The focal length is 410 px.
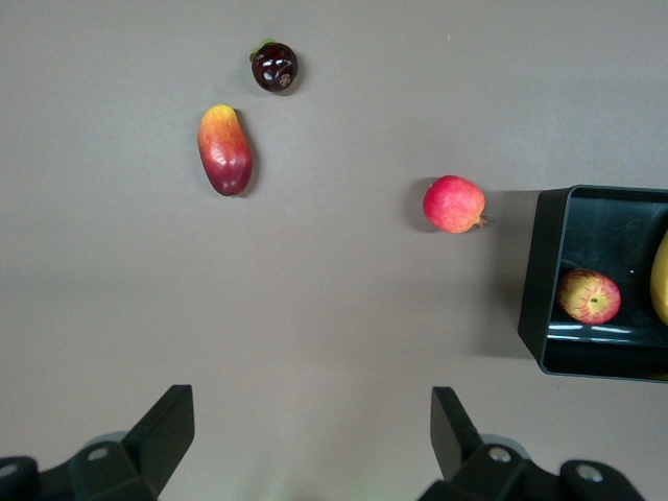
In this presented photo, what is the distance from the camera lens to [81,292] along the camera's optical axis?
637 mm

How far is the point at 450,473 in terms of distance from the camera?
0.118m

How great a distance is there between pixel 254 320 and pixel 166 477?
0.508m

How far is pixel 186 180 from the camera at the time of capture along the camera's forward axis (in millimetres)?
595

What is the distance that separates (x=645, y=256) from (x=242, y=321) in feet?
1.982

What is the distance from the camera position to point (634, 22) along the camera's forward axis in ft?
1.722

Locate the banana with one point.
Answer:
(662, 277)

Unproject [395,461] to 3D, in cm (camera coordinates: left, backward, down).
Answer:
(-9.5, -66.4, 34.1)

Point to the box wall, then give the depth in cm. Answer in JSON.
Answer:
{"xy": [543, 282], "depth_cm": 52.6}

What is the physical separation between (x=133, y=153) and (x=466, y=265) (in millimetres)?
517

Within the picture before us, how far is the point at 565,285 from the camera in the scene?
21.41 inches

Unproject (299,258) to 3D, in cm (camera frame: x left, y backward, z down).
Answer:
(5.7, -60.7, 0.5)

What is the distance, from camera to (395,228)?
0.591 meters

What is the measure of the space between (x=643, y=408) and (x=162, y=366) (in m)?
0.763

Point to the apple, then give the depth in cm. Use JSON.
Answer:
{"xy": [590, 296], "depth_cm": 52.3}

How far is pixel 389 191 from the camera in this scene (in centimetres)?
58.1

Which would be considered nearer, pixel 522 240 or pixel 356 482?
pixel 522 240

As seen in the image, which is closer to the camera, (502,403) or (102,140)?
(102,140)

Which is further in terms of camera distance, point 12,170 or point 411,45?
point 12,170

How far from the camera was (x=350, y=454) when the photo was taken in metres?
0.666
